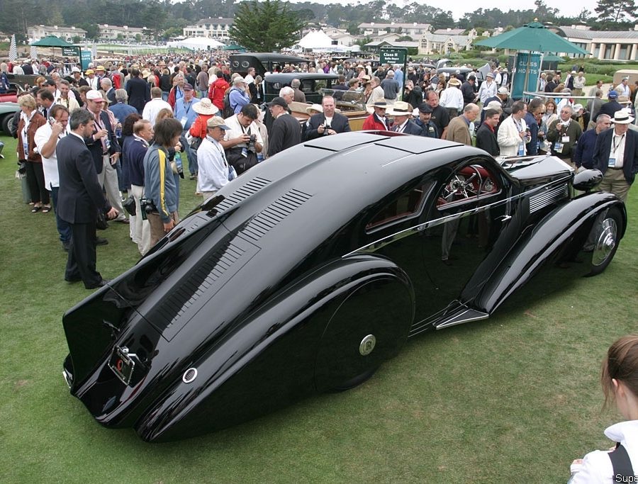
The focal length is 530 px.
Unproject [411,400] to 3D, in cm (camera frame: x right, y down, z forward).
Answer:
(69, 119, 393)

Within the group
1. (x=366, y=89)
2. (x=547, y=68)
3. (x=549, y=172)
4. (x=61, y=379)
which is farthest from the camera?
(x=547, y=68)

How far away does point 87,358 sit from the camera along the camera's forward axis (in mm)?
3613

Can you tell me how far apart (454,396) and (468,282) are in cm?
121

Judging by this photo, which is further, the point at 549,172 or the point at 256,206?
the point at 549,172

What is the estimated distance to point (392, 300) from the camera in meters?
3.86

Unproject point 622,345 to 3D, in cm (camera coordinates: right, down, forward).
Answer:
(104, 36, 181)

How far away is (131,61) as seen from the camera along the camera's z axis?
2010 inches

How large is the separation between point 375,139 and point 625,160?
4.04 m

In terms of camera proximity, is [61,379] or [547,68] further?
[547,68]

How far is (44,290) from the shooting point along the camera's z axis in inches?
226

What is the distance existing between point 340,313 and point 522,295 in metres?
2.27

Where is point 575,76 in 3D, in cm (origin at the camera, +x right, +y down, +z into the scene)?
(1014, -652, 2077)

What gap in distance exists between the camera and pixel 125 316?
11.8ft

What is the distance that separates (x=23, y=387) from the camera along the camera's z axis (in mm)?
4035

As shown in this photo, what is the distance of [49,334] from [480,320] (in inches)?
157

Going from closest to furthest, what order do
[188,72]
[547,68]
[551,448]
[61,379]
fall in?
[551,448] → [61,379] → [188,72] → [547,68]

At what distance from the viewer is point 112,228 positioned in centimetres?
771

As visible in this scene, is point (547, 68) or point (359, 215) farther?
point (547, 68)

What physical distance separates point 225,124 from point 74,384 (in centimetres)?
351

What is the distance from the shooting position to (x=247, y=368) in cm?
318

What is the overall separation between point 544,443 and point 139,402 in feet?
8.69

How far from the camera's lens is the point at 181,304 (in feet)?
11.5
